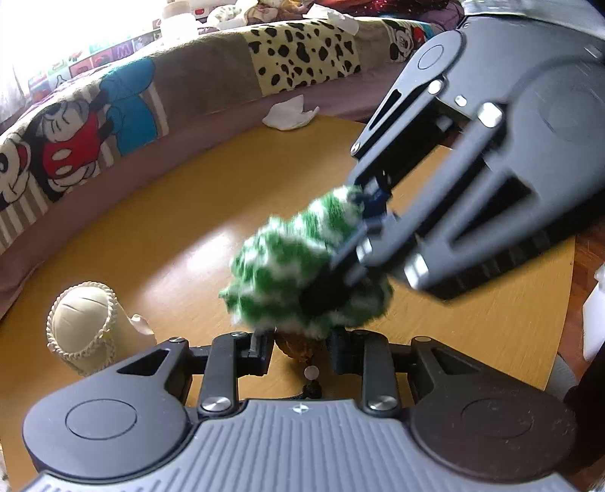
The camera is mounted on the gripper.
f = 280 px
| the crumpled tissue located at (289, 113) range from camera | 42 centimetres |
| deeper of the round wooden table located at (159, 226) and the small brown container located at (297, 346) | the round wooden table |
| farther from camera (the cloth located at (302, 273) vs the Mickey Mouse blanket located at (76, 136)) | the Mickey Mouse blanket |
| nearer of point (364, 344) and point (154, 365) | point (154, 365) |
